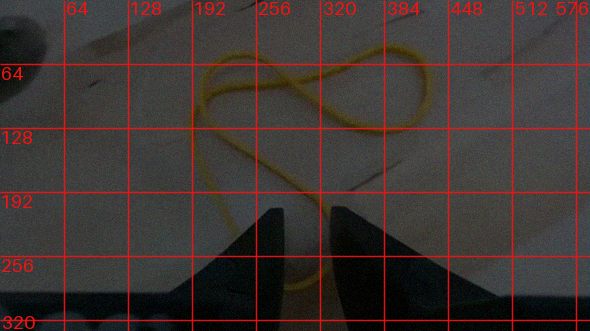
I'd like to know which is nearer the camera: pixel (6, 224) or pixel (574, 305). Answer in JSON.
{"value": "pixel (574, 305)"}

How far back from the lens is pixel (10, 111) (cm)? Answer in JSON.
{"value_cm": 12}

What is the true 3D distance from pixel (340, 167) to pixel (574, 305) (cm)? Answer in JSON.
{"value_cm": 8}

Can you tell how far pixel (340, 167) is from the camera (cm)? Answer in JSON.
{"value_cm": 12}

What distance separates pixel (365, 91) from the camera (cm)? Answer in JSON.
{"value_cm": 13}

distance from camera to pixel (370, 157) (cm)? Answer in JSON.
{"value_cm": 12}

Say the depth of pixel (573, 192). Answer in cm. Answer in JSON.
{"value_cm": 12}

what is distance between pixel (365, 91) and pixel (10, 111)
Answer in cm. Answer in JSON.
{"value_cm": 12}

